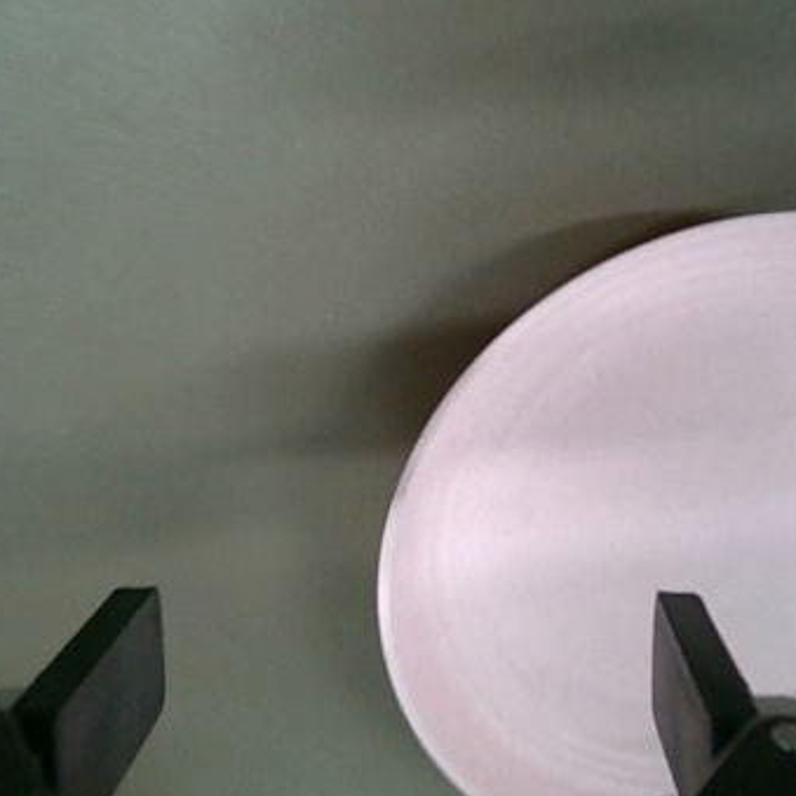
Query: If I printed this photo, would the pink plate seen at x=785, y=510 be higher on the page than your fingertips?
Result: Yes.
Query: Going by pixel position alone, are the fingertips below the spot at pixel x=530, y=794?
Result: No.
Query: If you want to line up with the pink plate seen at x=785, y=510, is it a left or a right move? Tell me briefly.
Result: Easy: right.
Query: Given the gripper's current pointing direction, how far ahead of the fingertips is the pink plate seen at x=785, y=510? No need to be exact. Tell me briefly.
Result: Approximately 9 cm.
